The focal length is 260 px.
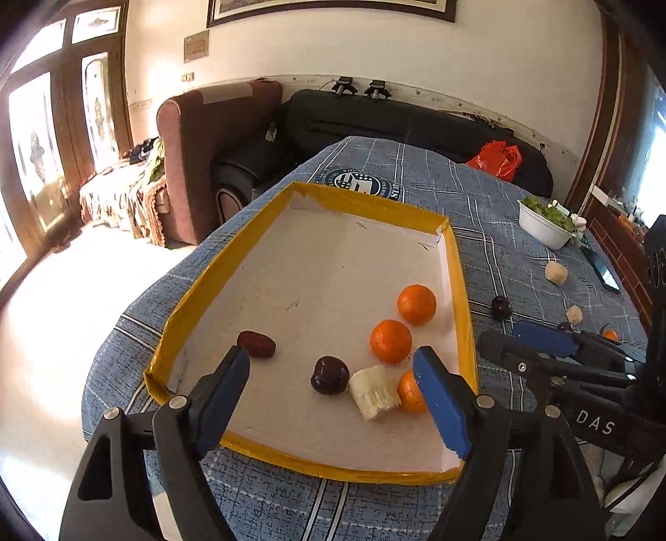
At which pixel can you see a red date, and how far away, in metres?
[257, 344], 0.188 metres

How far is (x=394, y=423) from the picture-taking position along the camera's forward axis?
0.165 metres

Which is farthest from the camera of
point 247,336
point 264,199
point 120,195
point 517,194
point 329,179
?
point 120,195

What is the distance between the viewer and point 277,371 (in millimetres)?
188

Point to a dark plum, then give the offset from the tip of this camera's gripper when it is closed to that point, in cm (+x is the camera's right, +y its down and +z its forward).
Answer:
[330, 374], offset (-0.1, 3.1, 3.9)

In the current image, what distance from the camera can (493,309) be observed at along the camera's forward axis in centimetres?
25.0

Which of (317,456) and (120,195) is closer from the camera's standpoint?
(317,456)

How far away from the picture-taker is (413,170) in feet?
1.769

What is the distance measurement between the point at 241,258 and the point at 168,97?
2.744m

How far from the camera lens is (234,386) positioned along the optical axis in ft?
0.304

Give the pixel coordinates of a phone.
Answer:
(603, 272)

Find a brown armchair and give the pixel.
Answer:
[216,137]

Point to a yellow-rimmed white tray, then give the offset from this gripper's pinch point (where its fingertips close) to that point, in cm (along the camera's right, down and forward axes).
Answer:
(366, 204), offset (4.8, -14.1, 21.3)

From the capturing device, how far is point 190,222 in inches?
49.79

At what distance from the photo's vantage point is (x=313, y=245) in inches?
12.00

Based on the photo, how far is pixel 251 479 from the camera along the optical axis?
0.119 metres

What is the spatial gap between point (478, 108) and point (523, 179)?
567mm

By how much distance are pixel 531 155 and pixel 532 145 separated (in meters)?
0.218

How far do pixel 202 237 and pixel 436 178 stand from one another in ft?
4.366

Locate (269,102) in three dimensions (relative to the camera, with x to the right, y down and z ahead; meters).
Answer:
(-0.420, -1.196, 1.383)

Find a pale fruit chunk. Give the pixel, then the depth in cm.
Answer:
(374, 391), 15.8 cm

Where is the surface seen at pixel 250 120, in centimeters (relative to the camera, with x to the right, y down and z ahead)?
(-49.8, -98.1, 129.2)

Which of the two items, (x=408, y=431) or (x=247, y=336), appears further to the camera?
(x=247, y=336)
